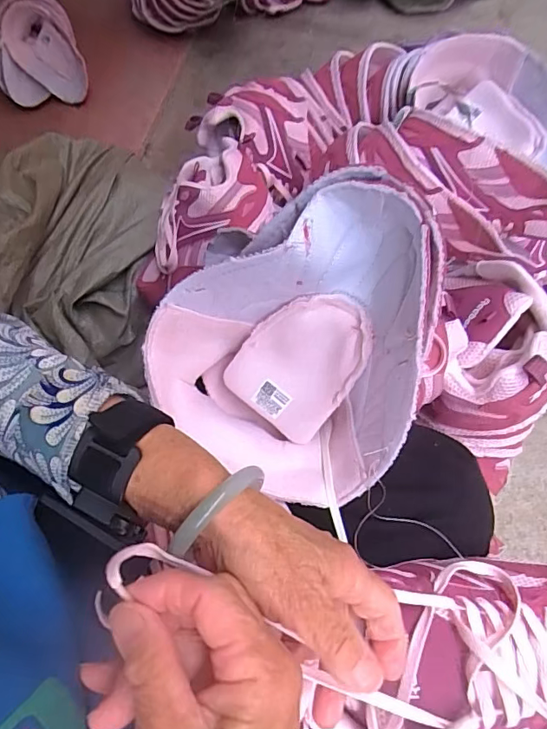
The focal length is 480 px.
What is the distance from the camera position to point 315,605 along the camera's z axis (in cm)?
22.1

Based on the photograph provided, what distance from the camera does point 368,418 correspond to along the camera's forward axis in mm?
333

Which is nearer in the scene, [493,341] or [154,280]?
[493,341]

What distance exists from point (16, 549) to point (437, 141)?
0.531 m

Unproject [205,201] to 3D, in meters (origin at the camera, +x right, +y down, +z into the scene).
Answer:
(-0.080, -0.191, 0.583)

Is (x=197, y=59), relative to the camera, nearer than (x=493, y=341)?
No

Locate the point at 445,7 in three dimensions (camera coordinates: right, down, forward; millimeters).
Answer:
(461, -956, 1353)

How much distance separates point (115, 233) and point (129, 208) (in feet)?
0.203

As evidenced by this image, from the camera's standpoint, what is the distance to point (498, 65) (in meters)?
0.617

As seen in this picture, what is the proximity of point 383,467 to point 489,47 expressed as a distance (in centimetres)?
55.7

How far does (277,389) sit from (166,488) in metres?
0.147

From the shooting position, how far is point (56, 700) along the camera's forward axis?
21.4 cm

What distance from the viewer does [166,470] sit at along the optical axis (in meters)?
0.243

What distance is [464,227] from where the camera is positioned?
549mm

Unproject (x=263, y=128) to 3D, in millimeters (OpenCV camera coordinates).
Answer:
(-13, -313, 664)

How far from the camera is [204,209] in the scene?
58.6 cm

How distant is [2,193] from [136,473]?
686mm

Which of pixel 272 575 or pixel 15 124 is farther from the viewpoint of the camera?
pixel 15 124

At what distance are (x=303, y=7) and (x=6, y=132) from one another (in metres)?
0.908

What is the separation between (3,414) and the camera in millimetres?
261

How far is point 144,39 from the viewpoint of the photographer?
134.0 cm

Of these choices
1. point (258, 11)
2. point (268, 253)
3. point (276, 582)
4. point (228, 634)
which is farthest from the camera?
point (258, 11)

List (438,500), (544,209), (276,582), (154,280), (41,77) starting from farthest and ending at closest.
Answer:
(41,77) > (154,280) > (544,209) > (438,500) > (276,582)
